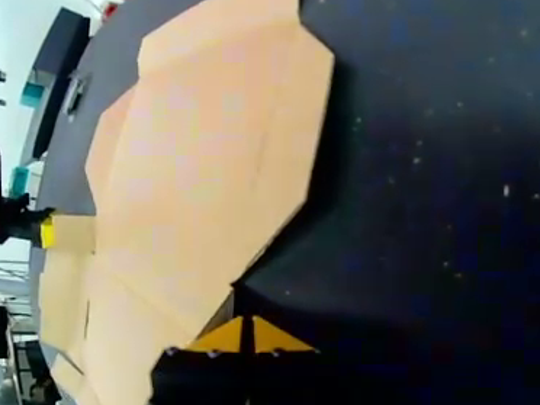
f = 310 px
### Let me know the depth of the surface at x=2, y=50. Roughly is fine. Tell me briefly.
Maybe 1.81 m.

### Let me know the depth of the surface at x=286, y=51. Roughly is fine. Tell me briefly.
Maybe 0.14 m.

### Let me know the depth of the surface at x=195, y=64. Roughly is fine. Tell me briefly.
Maybe 0.20 m.

### Let me know the depth of the surface at x=12, y=350. Roughly is fine. Tell me briefly.
Maybe 1.04 m.

